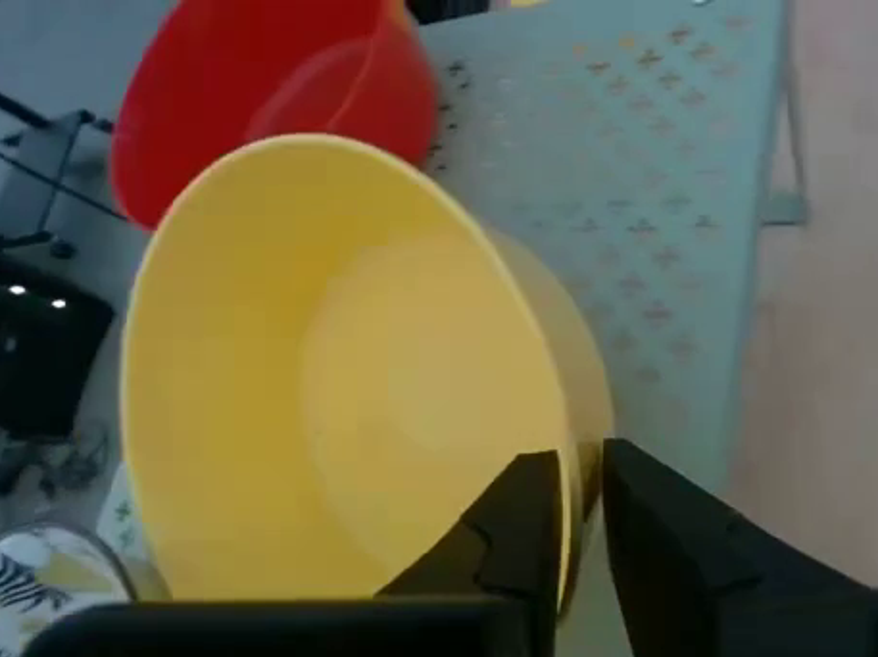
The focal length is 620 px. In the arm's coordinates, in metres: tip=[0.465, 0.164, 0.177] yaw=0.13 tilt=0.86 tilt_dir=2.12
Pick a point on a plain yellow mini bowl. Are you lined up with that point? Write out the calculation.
Plain yellow mini bowl: at (348, 365)
Going straight down, the gripper lands at: (727, 556)
Offset right in the picture ≈ -0.062 m
Offset up in the picture ≈ 0.033 m
Picture right, in the arm's axes = (cos(yaw), sin(yaw)) = (cos(0.13), sin(0.13)) = (0.992, 0.130)
Picture up, in the arm's axes = (-sin(yaw), cos(yaw)) = (-0.130, 0.992)
Move = offset right * picture right + offset up * picture up = -0.062 * (0.992, 0.130) + 0.033 * (-0.130, 0.992) = (-0.066, 0.025) m
Goal = tip + move = (0.465, 0.164) + (-0.066, 0.025) = (0.399, 0.189) m
Length of the move = sqrt((-0.066)^2 + 0.025^2) = 0.071 m
Lined up (within 0.02 m)? 0.071 >= 0.02, so no
